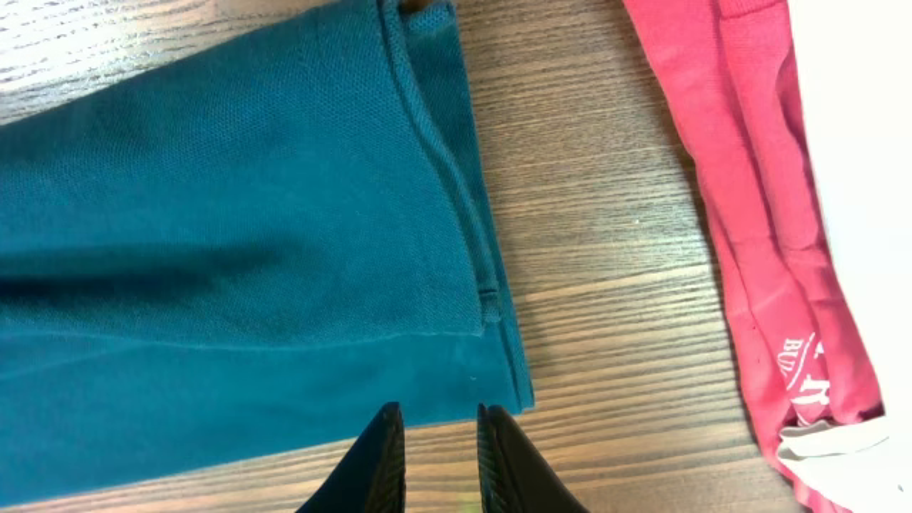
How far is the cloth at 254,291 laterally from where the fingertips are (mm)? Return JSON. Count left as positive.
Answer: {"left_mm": 75}
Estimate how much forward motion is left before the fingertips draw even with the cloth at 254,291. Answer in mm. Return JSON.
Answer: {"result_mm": 81}
